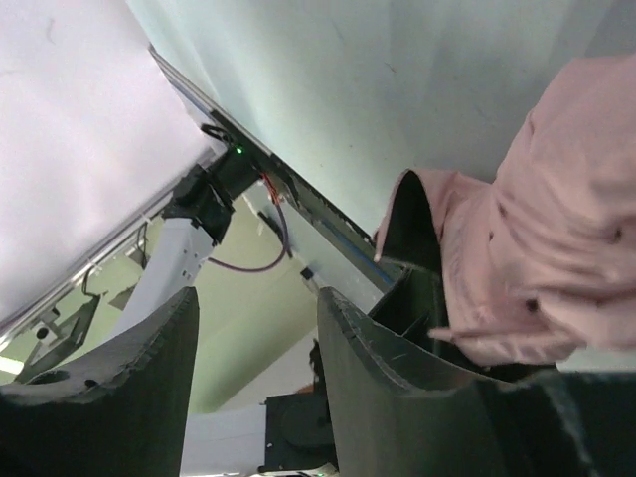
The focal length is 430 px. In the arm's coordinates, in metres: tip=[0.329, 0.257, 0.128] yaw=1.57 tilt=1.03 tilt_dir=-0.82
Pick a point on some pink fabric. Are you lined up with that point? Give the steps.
Pink fabric: at (557, 236)
Going straight down, the gripper lands at: (500, 86)
Error right in the image: about 0.038 m
Error up in the image: about 0.040 m (as if seen from straight overhead; perspective puts the point's pixel below the landing spot)
Image right, in the arm's axes = (cos(yaw), sin(yaw)) = (cos(1.57), sin(1.57)) = (0.001, 1.000)
Image up, in the arm's axes = (-sin(yaw), cos(yaw)) = (-1.000, 0.001)
Move = error right * image right + error up * image up = 0.038 * (0.001, 1.000) + 0.040 * (-1.000, 0.001) = (-0.040, 0.038) m
New position = tip + move = (0.329, 0.257) + (-0.040, 0.038) = (0.289, 0.295) m
Distance to move = sqrt((-0.040)^2 + 0.038^2) = 0.055 m
Lined up (within 0.02 m)? 0.055 >= 0.02, so no
